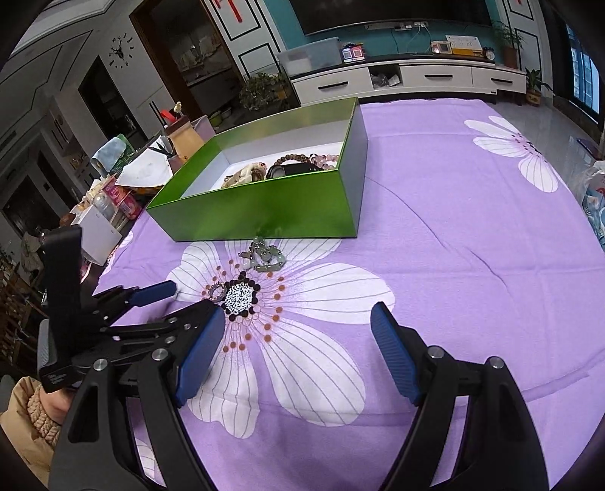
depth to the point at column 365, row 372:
0.132 m
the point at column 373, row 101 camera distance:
1.485 m
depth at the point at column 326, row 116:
0.309 m
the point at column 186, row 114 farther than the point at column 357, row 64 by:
0.885 m
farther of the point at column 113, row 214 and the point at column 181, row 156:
The point at column 113, row 214
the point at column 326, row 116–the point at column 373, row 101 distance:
1.586 m
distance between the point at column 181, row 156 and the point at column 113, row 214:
0.321 m
